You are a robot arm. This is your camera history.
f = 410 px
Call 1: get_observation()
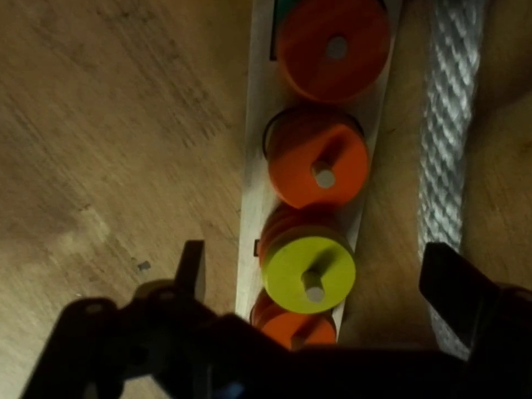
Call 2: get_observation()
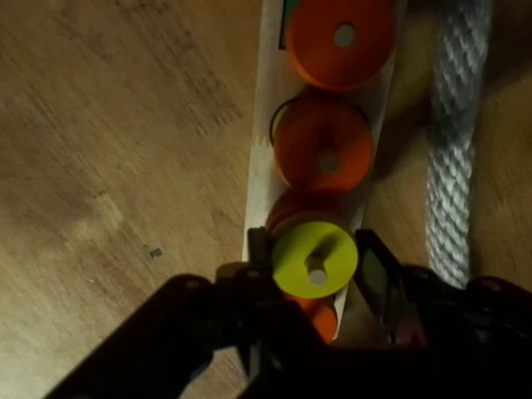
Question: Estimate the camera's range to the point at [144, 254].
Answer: 20.1 cm

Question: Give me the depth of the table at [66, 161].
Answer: 18.0 cm

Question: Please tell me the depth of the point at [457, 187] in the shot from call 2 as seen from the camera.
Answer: 18.2 cm

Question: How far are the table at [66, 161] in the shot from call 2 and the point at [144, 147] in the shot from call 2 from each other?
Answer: 3.7 cm

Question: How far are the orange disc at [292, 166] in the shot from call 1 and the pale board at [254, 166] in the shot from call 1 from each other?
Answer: 2.9 cm

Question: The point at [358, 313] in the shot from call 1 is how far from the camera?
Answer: 21.9 cm

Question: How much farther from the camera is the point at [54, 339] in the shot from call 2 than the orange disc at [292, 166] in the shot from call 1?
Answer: 7.1 cm

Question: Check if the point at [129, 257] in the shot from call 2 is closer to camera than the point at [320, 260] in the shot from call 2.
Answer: no

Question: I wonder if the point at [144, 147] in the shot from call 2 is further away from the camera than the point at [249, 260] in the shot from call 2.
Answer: yes

